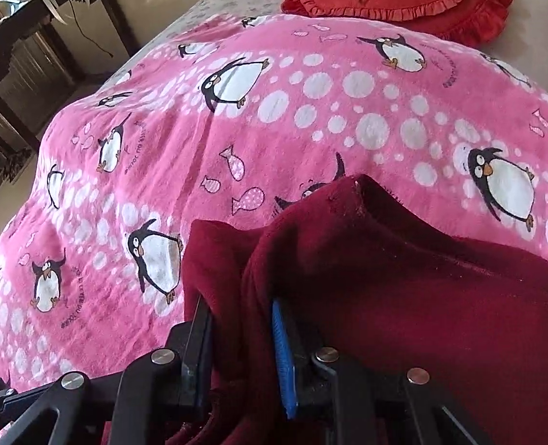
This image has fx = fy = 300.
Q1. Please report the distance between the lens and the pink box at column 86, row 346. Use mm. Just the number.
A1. No pink box in view

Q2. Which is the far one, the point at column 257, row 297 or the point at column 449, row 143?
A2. point at column 449, row 143

